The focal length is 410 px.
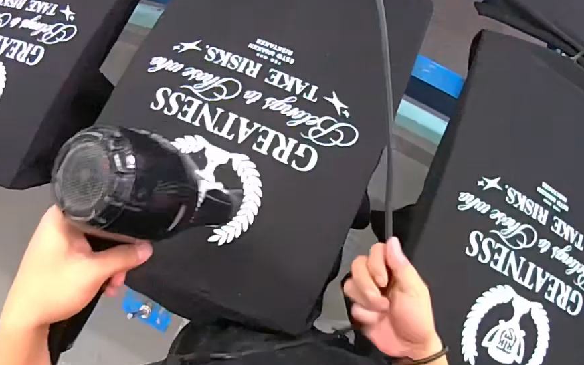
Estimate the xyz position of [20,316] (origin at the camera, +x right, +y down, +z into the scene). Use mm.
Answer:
(-203, 97, 249)

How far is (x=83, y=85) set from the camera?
0.653 meters

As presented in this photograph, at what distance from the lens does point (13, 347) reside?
0.800 feet

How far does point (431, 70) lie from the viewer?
69.8 centimetres

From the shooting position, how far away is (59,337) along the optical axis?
0.298 meters

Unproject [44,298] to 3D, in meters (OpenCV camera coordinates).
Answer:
(-0.183, 0.082, 0.257)

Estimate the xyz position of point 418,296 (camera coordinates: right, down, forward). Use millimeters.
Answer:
(125, 107, 378)

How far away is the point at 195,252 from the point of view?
0.542 m

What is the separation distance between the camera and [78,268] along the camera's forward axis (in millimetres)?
273

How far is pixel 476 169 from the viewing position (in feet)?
1.953

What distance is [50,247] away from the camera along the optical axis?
269mm

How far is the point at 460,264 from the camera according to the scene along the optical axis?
557mm
